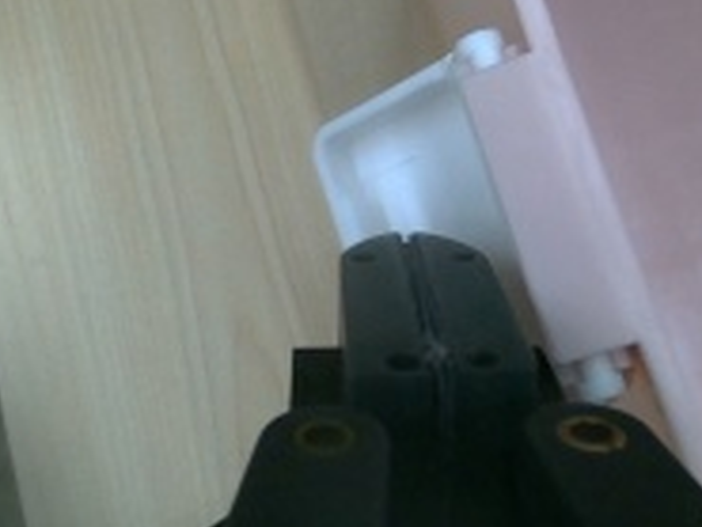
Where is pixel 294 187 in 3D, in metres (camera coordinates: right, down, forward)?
(-0.015, -0.020, 0.222)

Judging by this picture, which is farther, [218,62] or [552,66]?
[218,62]

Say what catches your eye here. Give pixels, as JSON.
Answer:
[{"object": "white latch", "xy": [392, 157]}]

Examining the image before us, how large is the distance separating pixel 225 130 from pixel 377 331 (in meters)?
0.15

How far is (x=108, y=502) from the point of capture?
0.729ft

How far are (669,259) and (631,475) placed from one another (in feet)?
0.49

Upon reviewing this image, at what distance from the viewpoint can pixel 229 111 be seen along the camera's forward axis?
0.740 ft

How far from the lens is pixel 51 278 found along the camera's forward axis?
0.23m

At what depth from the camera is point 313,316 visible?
219 millimetres

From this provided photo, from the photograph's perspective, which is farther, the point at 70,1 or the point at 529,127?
the point at 70,1

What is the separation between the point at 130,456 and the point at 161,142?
86 mm

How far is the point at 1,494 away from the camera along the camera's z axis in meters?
0.34

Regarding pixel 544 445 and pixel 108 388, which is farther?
pixel 108 388

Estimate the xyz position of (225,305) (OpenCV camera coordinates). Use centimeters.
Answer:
(-3.4, 1.1, 22.2)

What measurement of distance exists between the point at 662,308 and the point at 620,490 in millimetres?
150

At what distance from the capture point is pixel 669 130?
20.7cm

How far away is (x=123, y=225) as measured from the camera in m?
0.23

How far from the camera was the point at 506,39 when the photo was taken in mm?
94
